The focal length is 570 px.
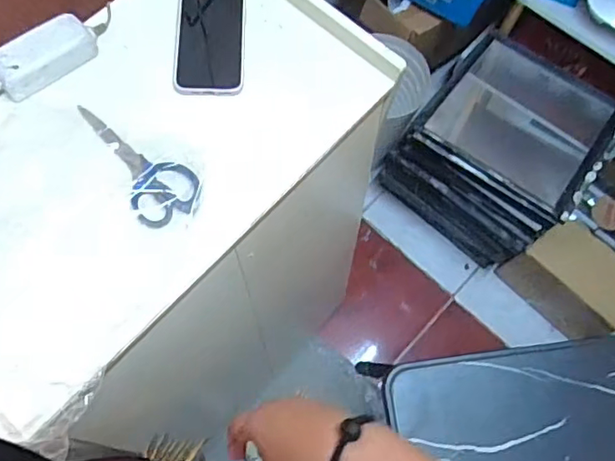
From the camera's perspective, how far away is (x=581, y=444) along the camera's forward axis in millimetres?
613

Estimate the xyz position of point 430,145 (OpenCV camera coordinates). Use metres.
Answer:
(0.259, -0.181, 1.213)

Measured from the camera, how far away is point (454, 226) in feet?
4.35

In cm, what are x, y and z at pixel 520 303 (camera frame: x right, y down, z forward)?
(49.9, 17.0, 137.1)

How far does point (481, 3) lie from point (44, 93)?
98.7 cm

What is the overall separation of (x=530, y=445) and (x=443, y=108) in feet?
3.85

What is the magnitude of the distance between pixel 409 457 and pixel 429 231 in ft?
3.50

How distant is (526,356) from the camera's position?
63.9cm

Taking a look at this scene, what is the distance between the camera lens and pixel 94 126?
1.855 ft

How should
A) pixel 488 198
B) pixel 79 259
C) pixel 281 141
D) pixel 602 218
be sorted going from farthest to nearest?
pixel 602 218 > pixel 488 198 > pixel 281 141 > pixel 79 259

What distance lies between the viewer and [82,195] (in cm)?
54.0

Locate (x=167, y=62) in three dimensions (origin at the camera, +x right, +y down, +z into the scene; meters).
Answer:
(-0.152, -0.183, 0.606)

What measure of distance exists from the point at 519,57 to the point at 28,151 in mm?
1114

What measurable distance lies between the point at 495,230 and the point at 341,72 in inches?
27.98

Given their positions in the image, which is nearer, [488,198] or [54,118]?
[54,118]

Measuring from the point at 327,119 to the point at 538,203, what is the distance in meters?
0.69

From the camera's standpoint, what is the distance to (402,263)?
4.542ft

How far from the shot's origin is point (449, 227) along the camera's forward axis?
135.3 centimetres

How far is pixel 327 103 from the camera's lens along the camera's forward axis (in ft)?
2.00

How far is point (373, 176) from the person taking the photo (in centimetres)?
139.6

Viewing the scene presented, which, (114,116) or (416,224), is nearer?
(114,116)

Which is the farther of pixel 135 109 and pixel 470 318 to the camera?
pixel 470 318

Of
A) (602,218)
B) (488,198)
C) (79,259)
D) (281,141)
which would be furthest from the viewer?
(602,218)
